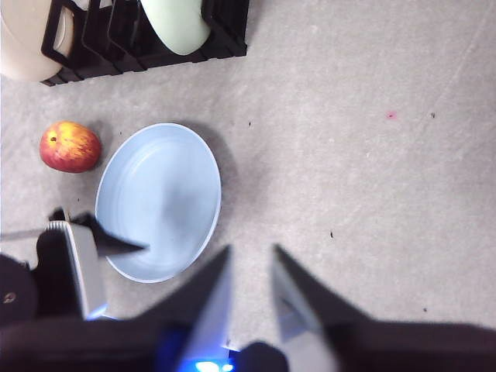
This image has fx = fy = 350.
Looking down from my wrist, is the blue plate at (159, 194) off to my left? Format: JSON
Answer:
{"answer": true}
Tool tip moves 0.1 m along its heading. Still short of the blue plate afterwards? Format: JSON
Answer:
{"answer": true}
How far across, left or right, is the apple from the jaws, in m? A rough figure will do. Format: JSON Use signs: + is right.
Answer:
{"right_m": -0.25}
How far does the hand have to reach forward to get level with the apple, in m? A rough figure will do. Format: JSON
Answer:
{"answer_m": 0.35}
